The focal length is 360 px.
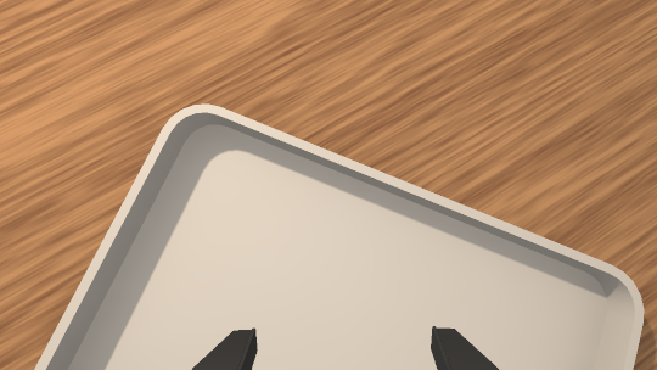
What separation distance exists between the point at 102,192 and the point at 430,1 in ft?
0.501

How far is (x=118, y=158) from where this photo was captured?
14.1 centimetres

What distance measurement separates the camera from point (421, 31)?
15.0 cm

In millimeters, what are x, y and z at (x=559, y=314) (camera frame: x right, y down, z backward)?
(85, 47, -127)

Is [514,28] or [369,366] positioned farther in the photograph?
[514,28]

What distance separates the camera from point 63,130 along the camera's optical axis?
0.143 meters

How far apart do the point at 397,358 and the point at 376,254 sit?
36mm

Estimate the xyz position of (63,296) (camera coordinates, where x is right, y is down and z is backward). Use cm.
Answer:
(-9.3, 3.9, -13.2)

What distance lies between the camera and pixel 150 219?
134 millimetres

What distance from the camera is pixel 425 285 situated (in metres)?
0.129

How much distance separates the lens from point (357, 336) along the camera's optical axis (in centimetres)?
12.6

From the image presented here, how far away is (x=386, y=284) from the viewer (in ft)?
0.424

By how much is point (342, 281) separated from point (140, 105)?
0.104 meters

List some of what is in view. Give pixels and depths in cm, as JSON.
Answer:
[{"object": "tray", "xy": [325, 282], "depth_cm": 13.0}]

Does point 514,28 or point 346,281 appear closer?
point 346,281

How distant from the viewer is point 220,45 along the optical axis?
14.9 cm

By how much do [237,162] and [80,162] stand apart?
0.059 m
